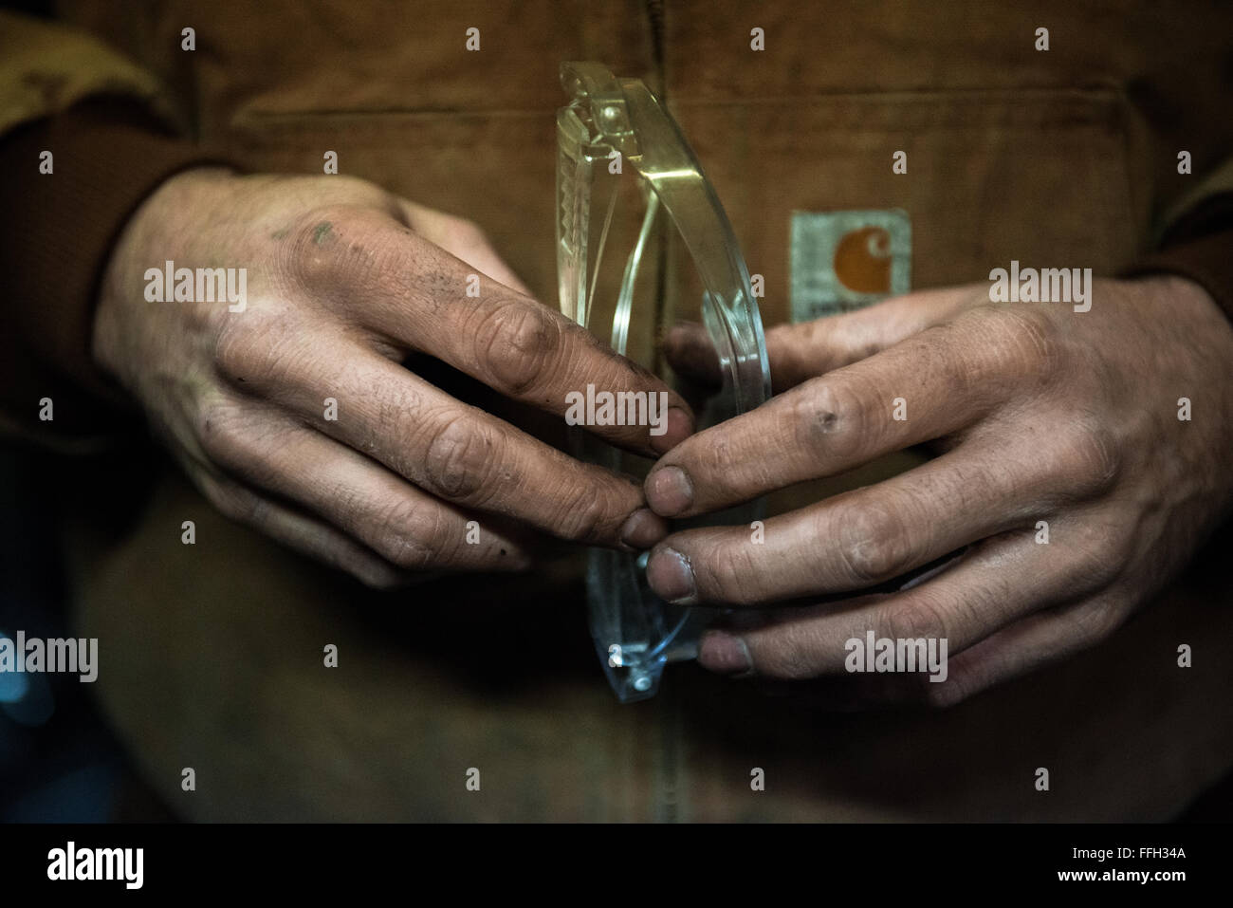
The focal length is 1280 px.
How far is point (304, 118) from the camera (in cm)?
38.4
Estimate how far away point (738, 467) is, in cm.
28.8
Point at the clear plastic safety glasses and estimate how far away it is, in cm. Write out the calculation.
Location: (724, 315)
Edge pixels: (635, 83), (654, 690)
Size in the image = √((654 − 635)² + (690 − 83)²) = 607 px
Physical size ≈ 15.0 cm
Distance = focal length × physical size ÷ size in the image = 1280 × 15.0 ÷ 607 = 31.6 cm
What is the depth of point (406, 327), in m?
0.294
